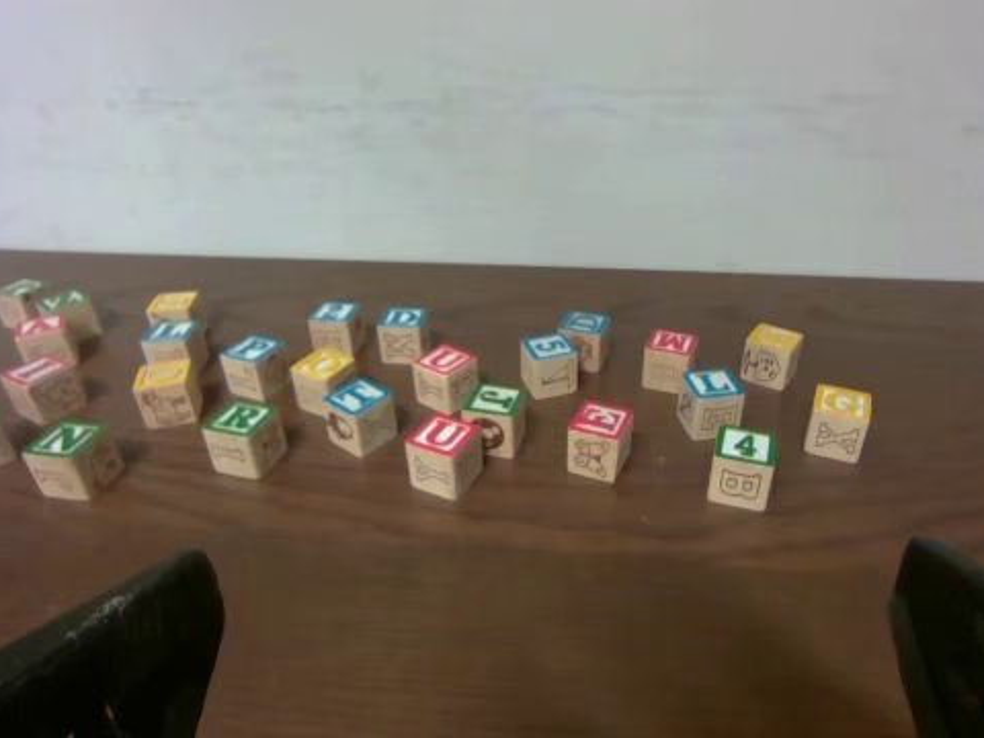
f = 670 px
**To stop the light-wood cube near (841, 408) from being pushed sideways into the green-lettered cube near (244, 431), which side of the light-wood cube near (841, 408) should a stopper go on, left or right, as the camera sees it?**
Left.

**If the arm must approach the light-wood cube near (841, 408) from the side without crossing over the green-lettered cube near (244, 431) in the image, should it come from the left or right?**
Right.

